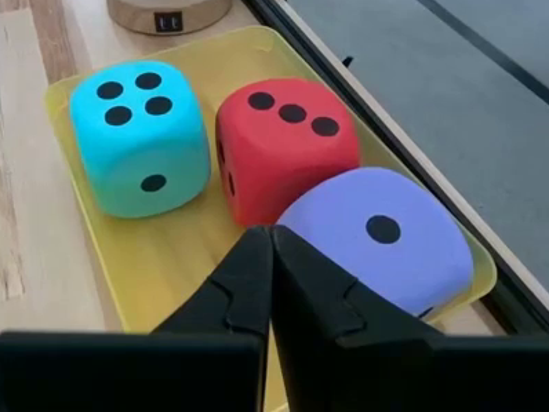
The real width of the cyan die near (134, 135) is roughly 0.08 meters.
